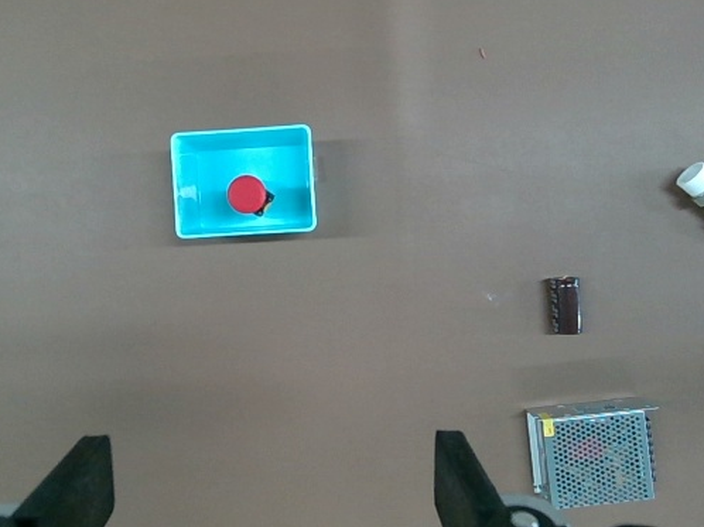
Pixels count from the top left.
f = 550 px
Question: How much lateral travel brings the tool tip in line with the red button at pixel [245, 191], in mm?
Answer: left: 56 millimeters

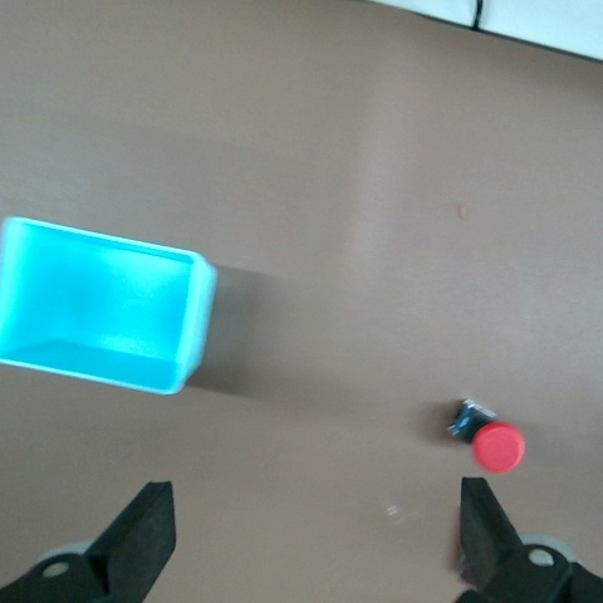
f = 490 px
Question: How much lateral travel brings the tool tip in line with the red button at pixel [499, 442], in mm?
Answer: right: 120 millimeters

